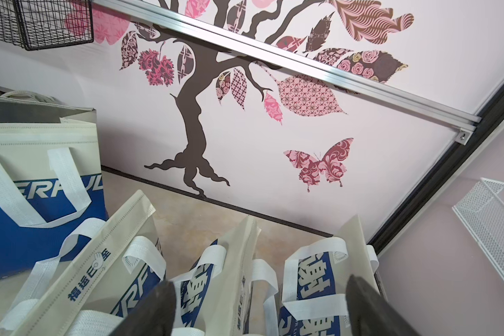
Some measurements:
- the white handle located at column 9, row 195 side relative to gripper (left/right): left
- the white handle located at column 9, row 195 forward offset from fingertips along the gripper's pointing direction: 200 mm
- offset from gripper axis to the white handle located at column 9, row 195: left: 350 mm, down: 95 mm
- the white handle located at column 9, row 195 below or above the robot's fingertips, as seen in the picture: above
